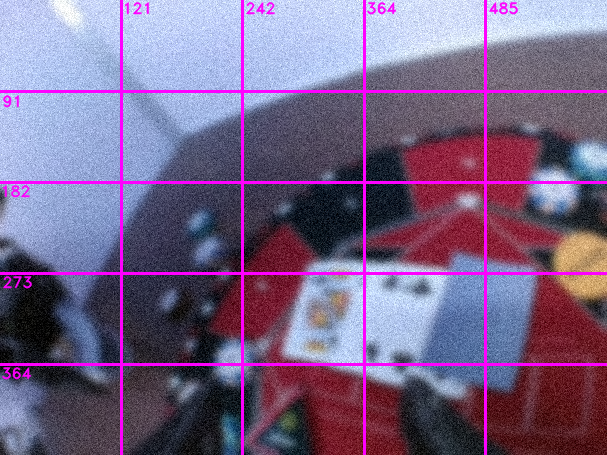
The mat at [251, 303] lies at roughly 28.6 cm from the camera.
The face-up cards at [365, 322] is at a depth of 21.8 cm.
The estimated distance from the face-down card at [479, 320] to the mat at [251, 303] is 19.4 cm.
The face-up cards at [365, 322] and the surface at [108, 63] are 77.6 cm apart.
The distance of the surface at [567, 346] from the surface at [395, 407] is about 11.3 cm.
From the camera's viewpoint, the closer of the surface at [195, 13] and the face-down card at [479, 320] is the face-down card at [479, 320].
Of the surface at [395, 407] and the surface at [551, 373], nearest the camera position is the surface at [551, 373].
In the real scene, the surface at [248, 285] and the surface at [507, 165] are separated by 26.2 cm, point to point.
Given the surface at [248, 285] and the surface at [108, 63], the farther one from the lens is the surface at [108, 63].
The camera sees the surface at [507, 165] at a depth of 23.6 cm.
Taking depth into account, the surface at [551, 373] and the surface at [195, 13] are 68.6 cm apart.
